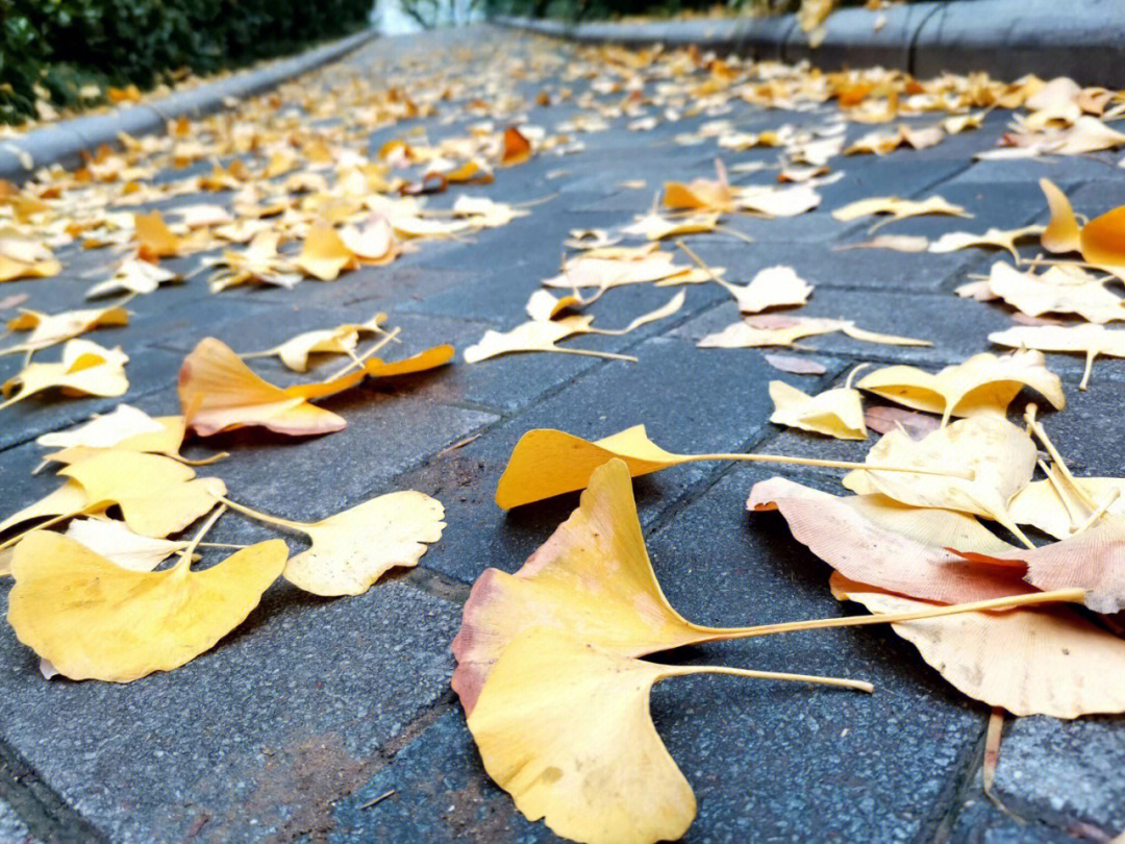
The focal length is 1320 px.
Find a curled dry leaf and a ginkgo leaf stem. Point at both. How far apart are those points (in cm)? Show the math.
Curled dry leaf: pixel (892, 543), depth ≈ 24.6 cm
Ginkgo leaf stem: pixel (905, 616), depth ≈ 22.6 cm
Difference in the image plane ≈ 1.1 cm
Depth difference = 24.6 − 22.6 = 2.0 cm
Distance = √(difference in the image plane² + depth difference²) = √(1.1² + 2.0²) = 2.3 cm
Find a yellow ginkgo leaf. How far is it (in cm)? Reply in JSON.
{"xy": [580, 460], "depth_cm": 26.9}
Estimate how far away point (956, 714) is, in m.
0.22
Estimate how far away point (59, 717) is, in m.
0.24
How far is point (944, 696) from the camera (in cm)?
22.0
